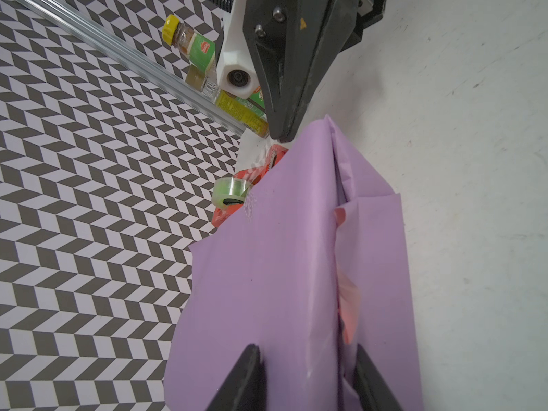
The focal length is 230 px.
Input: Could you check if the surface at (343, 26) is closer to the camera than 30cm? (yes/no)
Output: yes
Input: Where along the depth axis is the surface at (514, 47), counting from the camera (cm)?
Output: Close to 11.9cm.
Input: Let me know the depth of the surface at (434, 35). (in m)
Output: Its depth is about 0.172m.
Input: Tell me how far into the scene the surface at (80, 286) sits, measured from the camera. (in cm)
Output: Maybe 37.8cm.
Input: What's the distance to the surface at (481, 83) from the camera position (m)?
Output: Close to 0.129m.
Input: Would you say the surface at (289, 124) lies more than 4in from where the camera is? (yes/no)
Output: yes
